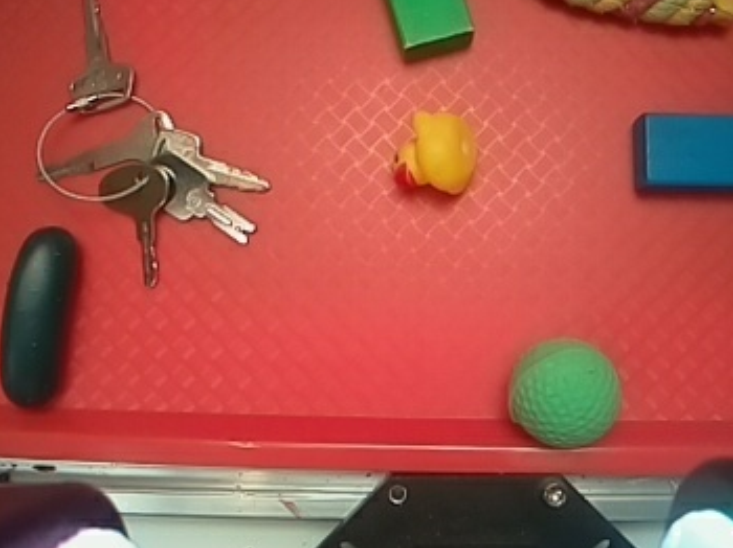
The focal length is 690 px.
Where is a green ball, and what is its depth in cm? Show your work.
Pixel: (560, 394)
Edge pixels: (509, 394), (620, 394)
Apparent span = 620 - 509 = 111 px
Actual span ≈ 4.2 cm
Distance from the camera = focal length * actual span / apparent span = 690 * 4.2 / 111 = 26.1 cm
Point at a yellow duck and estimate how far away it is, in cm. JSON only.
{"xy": [436, 155], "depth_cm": 26.7}
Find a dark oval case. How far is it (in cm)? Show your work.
Pixel: (40, 314)
Edge pixels: (23, 406), (51, 229)
Apparent span = sqrt((51 - 23)^2 + (406 - 229)^2) = 179 px
Actual span ≈ 7.3 cm
Distance from the camera = focal length * actual span / apparent span = 690 * 7.3 / 179 = 28.1 cm
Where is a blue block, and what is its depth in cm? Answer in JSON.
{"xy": [719, 155], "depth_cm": 27.6}
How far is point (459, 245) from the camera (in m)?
0.292
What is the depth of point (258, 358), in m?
0.290
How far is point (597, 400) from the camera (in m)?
0.258
